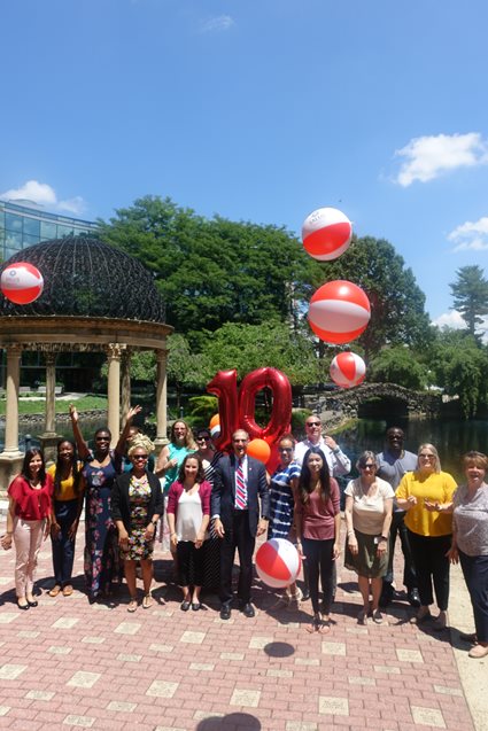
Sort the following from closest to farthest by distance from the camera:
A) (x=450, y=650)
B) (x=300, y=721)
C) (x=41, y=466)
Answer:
1. (x=300, y=721)
2. (x=450, y=650)
3. (x=41, y=466)

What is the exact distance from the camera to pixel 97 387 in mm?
43250

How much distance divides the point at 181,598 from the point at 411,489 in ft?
9.14

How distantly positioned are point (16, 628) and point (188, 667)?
1.86 m

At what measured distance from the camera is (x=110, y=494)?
595cm

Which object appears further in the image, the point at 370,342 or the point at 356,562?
the point at 370,342

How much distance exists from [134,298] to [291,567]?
9617 mm

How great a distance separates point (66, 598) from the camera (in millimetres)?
6020

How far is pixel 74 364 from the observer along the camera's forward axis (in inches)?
1811

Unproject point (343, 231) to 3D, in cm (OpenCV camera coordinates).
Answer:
(131, -177, 725)

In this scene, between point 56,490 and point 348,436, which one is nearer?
point 56,490

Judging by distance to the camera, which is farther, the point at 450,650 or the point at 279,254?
the point at 279,254

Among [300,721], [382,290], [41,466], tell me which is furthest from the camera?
[382,290]

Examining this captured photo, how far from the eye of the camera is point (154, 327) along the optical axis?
13.2m

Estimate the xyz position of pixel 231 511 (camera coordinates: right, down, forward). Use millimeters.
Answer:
(-130, 1505, 5691)

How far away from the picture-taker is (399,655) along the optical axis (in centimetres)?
479

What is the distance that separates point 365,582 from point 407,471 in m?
1.25

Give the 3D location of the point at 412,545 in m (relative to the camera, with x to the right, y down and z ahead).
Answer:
(1.67, 1.79, 5.46)

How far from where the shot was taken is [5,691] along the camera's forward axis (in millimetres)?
4168

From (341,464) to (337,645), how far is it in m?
1.96

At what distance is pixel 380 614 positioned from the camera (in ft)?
18.3

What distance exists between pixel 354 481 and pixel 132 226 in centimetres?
3424

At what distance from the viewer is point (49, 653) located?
4773mm
